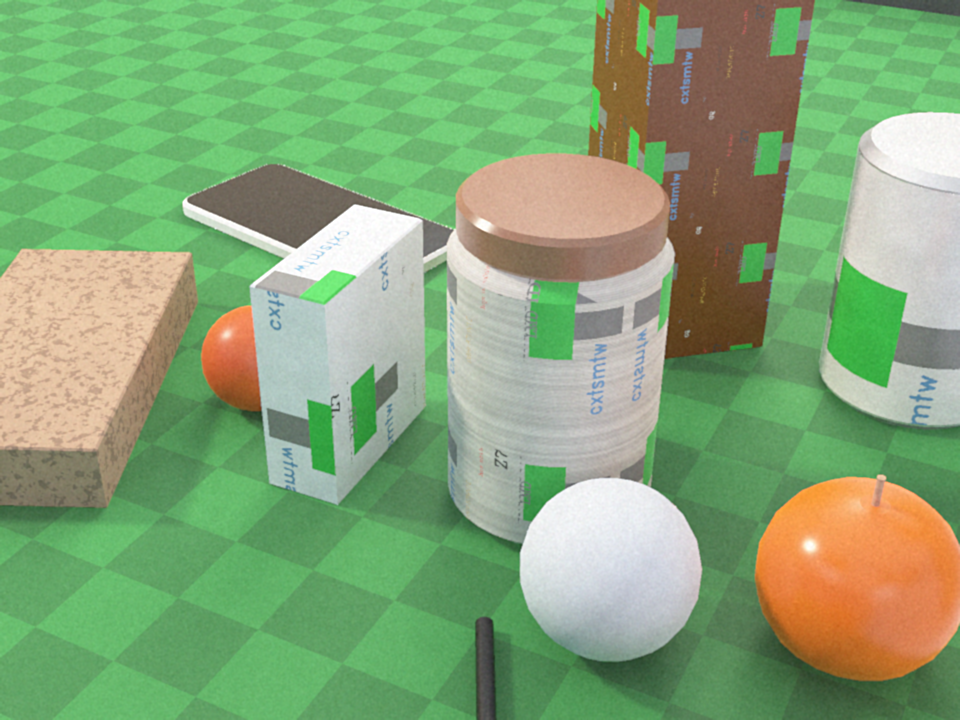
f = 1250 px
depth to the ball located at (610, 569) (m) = 0.367
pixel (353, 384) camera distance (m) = 0.453
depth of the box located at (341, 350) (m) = 0.438
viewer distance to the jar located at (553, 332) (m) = 0.391
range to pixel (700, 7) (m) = 0.469
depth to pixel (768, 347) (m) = 0.563
